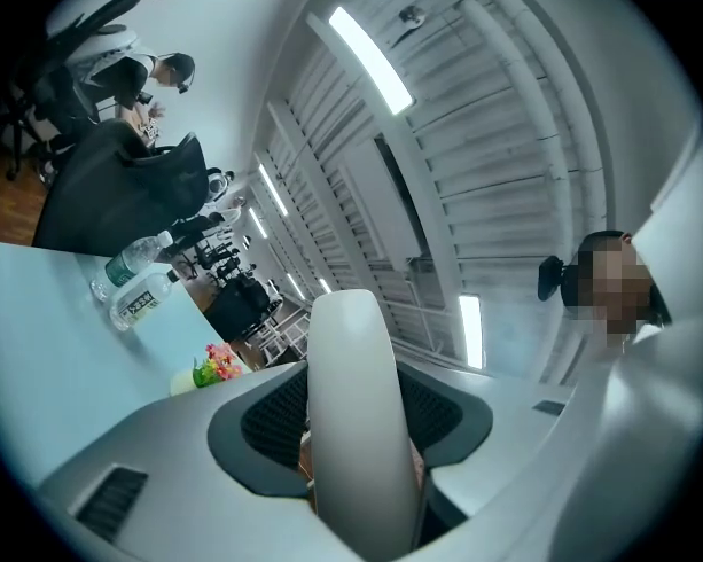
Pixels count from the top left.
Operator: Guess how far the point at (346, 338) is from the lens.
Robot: 94 mm.
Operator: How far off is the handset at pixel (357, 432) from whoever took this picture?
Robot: 68 mm.
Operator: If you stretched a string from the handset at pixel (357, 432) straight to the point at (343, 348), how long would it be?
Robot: 44 mm.
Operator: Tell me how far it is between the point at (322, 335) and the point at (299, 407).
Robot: 44 mm.
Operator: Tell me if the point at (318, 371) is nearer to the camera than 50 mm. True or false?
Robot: False.
